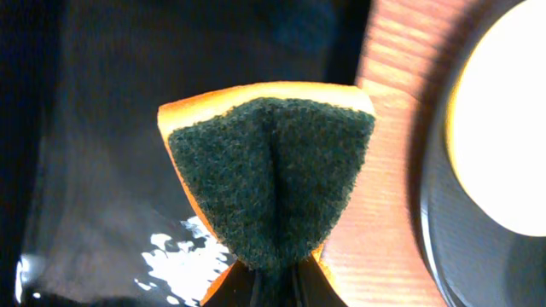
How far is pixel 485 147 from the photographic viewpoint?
23.3cm

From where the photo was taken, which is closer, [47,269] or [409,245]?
[47,269]

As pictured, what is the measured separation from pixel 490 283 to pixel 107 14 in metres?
0.376

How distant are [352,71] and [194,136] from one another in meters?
0.172

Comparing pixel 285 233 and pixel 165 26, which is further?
pixel 165 26

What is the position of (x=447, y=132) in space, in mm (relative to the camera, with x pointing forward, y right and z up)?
(220, 138, 17)

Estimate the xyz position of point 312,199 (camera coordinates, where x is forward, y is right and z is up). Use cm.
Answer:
(7.4, 1.0, -1.2)

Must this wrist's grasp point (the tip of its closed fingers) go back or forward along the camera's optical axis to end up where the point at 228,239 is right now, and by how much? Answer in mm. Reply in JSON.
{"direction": "back", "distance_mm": 25}

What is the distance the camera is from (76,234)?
185 millimetres

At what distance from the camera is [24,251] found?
18.0 cm

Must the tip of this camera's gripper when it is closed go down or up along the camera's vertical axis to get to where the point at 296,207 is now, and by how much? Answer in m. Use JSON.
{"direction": "up", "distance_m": 0.019}

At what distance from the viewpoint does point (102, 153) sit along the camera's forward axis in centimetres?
18.3

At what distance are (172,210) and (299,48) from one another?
148 millimetres

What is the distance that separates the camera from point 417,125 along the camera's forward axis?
22.5 cm

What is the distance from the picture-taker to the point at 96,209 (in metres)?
0.186

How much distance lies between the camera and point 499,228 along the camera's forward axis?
247 mm

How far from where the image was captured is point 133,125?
0.606 feet

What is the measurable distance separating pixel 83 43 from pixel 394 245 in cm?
27.4

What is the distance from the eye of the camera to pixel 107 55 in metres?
0.178

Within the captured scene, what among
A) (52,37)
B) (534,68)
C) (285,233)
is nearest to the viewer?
(285,233)

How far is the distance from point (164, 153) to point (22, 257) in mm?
114

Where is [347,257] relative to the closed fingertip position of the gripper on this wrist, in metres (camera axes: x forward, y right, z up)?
(0.130, 0.060, -0.051)

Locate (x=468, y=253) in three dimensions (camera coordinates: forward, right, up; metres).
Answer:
(0.243, 0.172, -0.088)

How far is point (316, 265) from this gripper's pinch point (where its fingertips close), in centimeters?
2.5

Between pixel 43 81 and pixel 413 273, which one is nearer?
pixel 43 81

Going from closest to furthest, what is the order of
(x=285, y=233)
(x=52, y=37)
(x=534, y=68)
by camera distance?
(x=285, y=233) → (x=52, y=37) → (x=534, y=68)

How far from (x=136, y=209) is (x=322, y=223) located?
161 millimetres
